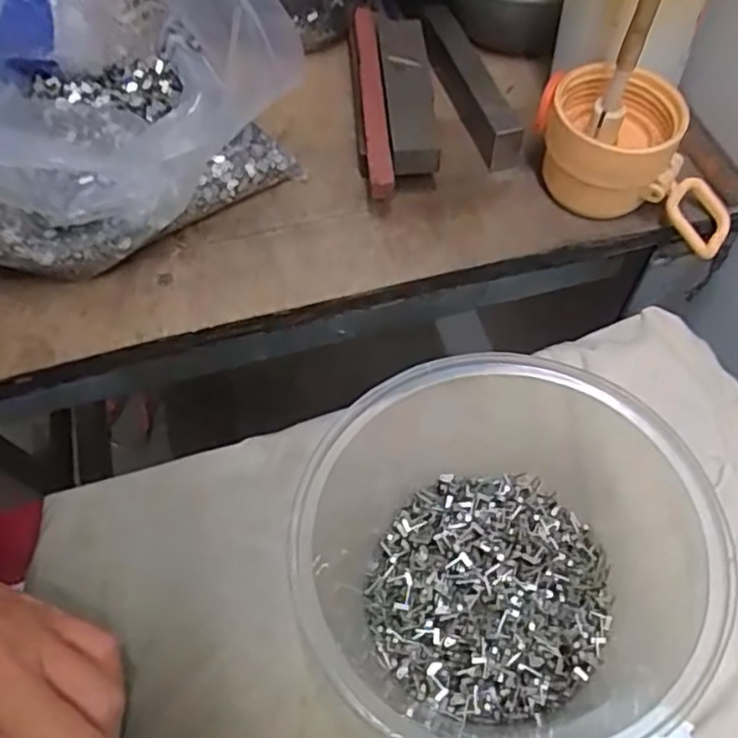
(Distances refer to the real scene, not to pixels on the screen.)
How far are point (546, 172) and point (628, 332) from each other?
9.3 centimetres

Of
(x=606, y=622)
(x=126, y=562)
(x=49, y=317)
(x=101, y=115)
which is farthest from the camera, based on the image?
(x=101, y=115)

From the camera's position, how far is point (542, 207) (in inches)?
13.99

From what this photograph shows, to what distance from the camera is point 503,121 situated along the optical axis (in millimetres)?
353

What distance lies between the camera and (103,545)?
11.72 inches

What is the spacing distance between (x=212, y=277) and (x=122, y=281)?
4.4 centimetres

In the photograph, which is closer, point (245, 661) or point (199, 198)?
point (245, 661)

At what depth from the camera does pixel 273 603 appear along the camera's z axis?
26.6cm

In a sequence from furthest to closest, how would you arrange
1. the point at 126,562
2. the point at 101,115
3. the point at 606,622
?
the point at 101,115 > the point at 126,562 > the point at 606,622

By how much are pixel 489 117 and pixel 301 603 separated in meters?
0.273

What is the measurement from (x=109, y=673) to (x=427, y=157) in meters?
0.265

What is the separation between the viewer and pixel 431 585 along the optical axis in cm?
26.5

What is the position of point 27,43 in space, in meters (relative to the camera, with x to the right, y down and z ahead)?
(-0.166, -0.159, 0.355)

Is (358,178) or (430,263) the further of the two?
(358,178)

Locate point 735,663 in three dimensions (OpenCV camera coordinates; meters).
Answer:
(0.149, 0.120, 0.251)

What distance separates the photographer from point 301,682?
0.824 feet

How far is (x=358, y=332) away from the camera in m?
0.393

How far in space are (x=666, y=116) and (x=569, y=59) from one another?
0.070 m

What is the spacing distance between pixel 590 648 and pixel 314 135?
0.307 m

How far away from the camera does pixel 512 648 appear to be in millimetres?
250

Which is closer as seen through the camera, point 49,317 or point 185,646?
point 185,646

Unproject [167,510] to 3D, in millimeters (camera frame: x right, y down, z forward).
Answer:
(-91, 65, 308)

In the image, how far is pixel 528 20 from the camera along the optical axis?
39.8 cm
